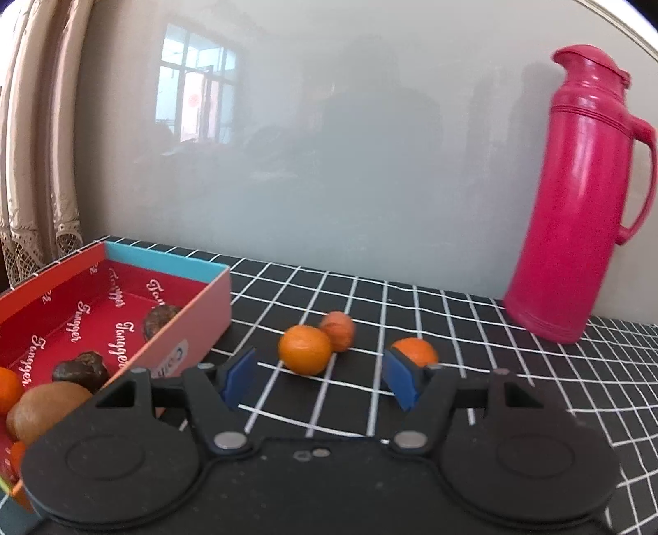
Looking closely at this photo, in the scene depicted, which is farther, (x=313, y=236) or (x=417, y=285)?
(x=313, y=236)

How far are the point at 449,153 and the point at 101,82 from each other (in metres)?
0.636

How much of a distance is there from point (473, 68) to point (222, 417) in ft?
1.481

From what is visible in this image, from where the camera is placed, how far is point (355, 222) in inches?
16.37

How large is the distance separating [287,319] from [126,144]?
0.444 meters

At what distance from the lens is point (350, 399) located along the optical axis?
8.42 inches

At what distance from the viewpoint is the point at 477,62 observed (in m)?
0.293

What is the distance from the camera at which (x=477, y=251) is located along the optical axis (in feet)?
1.296

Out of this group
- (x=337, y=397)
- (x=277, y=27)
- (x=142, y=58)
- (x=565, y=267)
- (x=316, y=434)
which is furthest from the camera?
(x=142, y=58)

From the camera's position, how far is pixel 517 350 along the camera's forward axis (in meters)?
0.282

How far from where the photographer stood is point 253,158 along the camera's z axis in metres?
0.405

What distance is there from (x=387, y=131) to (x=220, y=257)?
0.940ft

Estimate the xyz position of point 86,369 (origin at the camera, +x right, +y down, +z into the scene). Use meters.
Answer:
(-0.155, 0.058, 0.150)

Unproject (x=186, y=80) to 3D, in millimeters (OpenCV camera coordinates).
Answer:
(-213, -313, 369)

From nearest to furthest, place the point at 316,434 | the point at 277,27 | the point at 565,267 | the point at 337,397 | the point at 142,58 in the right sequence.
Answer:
the point at 316,434 < the point at 337,397 < the point at 565,267 < the point at 277,27 < the point at 142,58

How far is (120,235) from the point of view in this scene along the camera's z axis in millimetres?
501

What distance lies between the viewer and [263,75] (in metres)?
0.354

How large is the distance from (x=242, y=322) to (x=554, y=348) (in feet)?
1.179

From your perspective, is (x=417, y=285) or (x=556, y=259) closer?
(x=556, y=259)

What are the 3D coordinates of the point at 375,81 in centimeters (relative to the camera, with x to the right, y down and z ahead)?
(6.9, -25.9, 33.5)

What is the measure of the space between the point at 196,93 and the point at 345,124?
0.237m

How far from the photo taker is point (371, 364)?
253 mm

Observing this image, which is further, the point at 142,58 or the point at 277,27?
the point at 142,58
